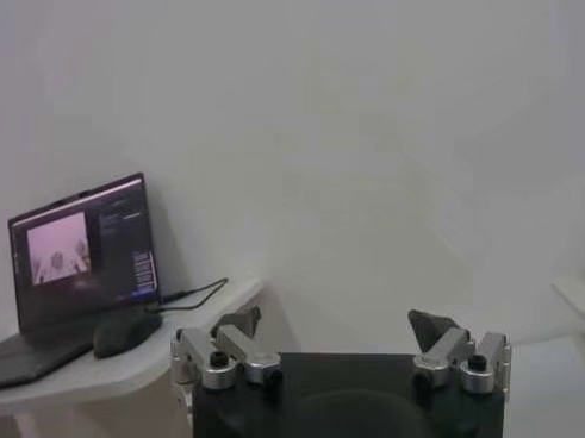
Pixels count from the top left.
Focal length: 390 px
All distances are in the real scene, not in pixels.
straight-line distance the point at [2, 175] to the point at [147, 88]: 40.7 centimeters.
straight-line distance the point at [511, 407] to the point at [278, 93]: 56.8 centimeters.
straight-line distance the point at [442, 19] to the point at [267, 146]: 33.8 centimeters.
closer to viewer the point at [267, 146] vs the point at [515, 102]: The point at [515, 102].
